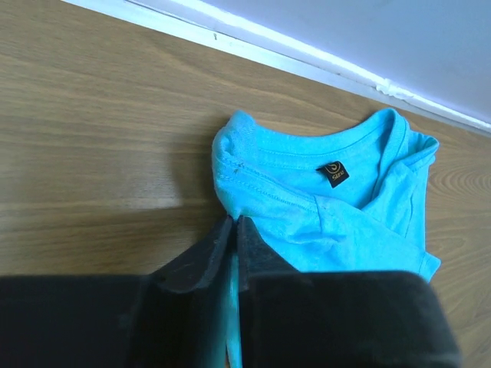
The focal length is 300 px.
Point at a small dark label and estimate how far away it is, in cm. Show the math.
Position in the image: (333, 170)
Edge pixels: (327, 164), (341, 183)
Span in the image = √((341 − 327)² + (183 − 164)²) = 24 px
Actual span ≈ 1.7 cm
Depth = focal length × actual span / span in the image = 300 × 1.7 / 24 = 21.2 cm
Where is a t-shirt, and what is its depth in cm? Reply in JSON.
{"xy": [334, 201], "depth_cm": 20.0}
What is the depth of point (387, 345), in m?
0.029
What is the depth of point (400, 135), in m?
0.251
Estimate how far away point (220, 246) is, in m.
0.100
